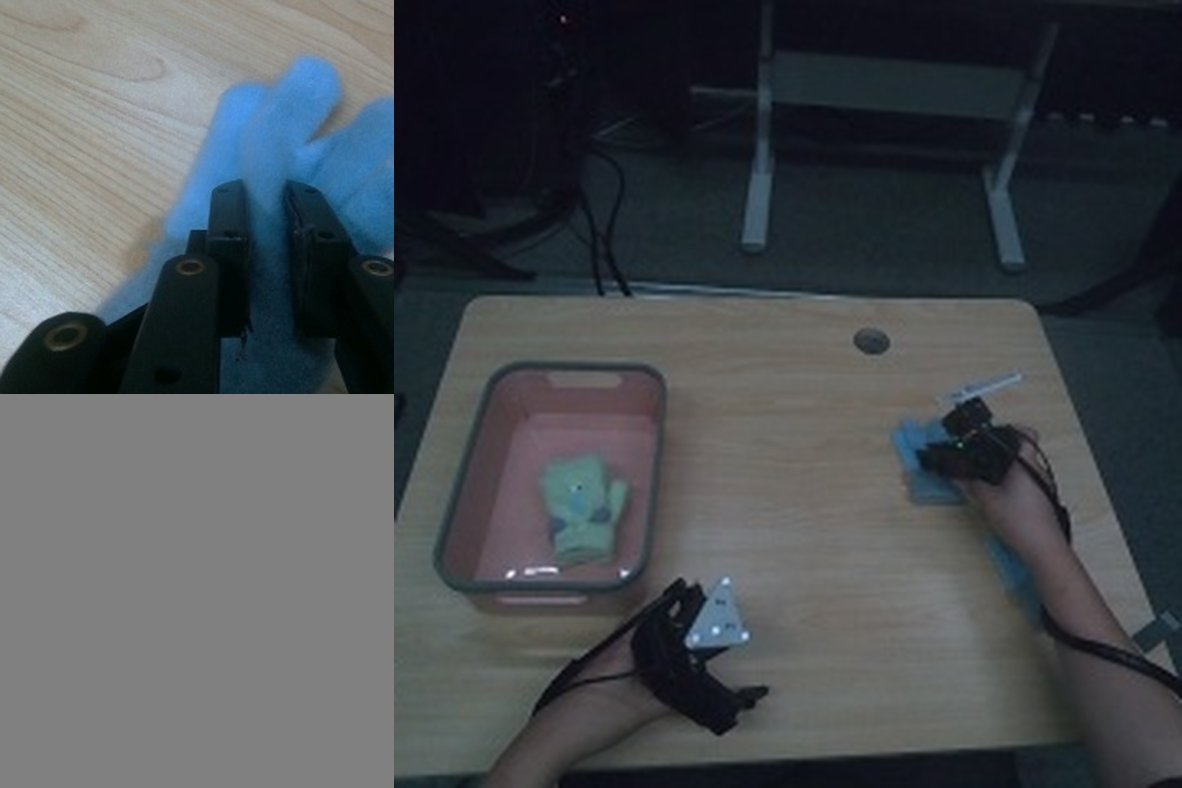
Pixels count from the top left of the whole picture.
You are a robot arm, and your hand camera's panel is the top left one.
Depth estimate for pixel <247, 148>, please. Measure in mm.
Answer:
103
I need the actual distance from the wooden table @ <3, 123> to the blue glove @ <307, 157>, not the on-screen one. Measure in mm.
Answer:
109
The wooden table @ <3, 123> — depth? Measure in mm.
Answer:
136
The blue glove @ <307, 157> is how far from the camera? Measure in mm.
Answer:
101
